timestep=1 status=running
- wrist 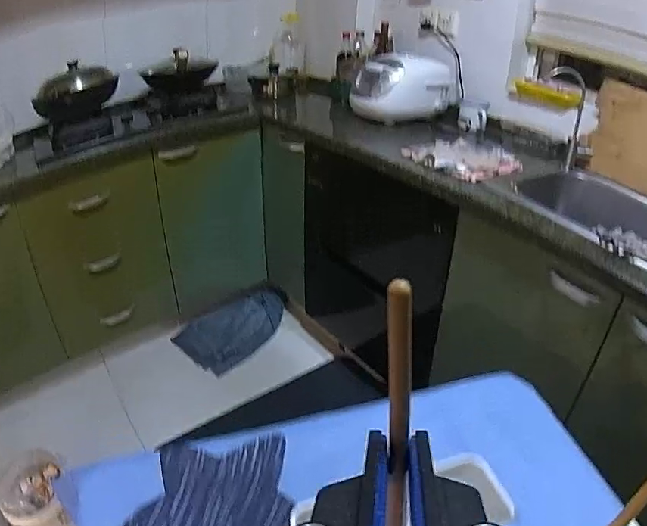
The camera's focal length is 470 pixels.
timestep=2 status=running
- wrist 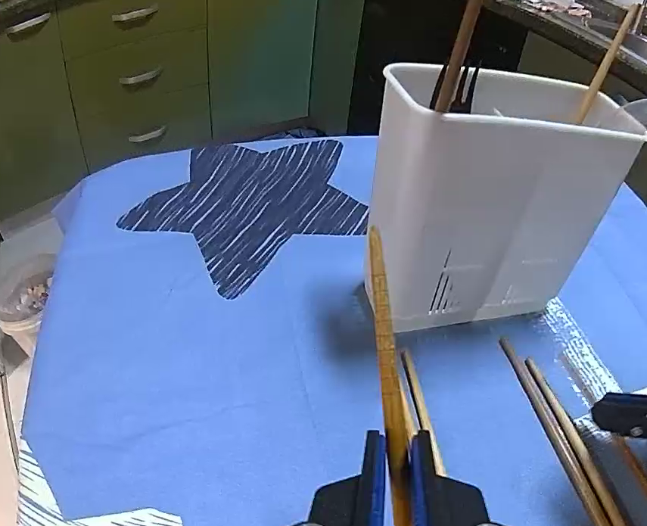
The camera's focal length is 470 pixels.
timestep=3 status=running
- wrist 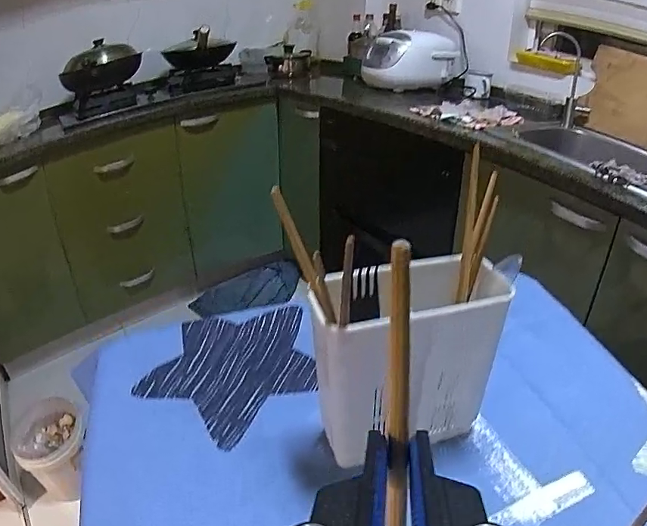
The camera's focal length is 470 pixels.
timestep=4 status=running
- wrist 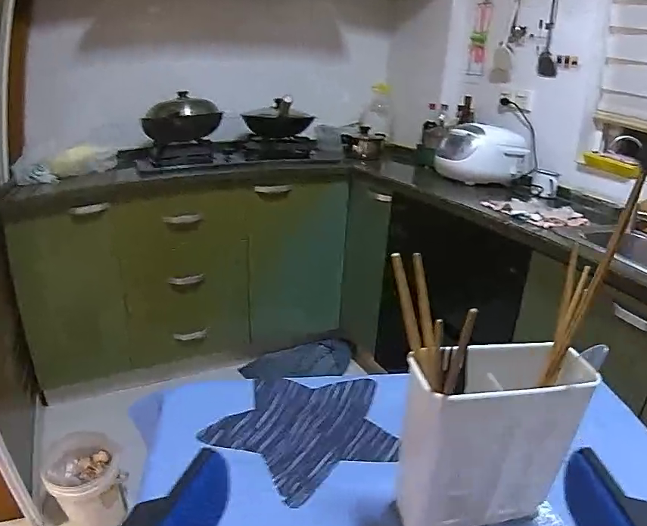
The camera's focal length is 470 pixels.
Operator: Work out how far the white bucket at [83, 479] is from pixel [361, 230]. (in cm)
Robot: 126.9 centimeters
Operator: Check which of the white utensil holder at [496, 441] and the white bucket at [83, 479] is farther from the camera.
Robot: the white bucket
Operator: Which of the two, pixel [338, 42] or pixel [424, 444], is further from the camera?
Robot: pixel [338, 42]
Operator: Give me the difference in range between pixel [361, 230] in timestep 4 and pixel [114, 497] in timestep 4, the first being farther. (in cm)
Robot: 68.9 centimeters
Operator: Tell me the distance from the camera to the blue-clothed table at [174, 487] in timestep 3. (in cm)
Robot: 36.0 centimeters
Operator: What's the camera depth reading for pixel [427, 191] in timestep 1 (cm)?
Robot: 103.6 centimeters
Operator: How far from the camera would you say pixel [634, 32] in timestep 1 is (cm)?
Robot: 102.2 centimeters
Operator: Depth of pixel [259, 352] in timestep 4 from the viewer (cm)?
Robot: 190.0 centimeters
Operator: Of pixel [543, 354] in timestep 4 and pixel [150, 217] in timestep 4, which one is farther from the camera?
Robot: pixel [150, 217] in timestep 4
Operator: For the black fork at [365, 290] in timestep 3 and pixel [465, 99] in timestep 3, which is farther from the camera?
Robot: pixel [465, 99] in timestep 3
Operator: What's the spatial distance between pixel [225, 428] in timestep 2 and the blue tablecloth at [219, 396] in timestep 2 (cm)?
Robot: 2.2 centimeters
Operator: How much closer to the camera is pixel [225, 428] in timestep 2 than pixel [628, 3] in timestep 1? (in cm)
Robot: 75.4 centimeters
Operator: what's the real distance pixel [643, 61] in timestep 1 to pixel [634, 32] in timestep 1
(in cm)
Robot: 9.4 centimeters
